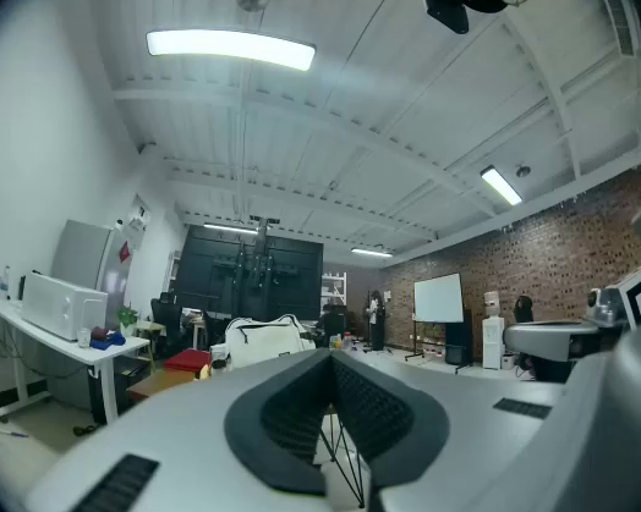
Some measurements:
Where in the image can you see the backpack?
263,335
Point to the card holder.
Card holder not found
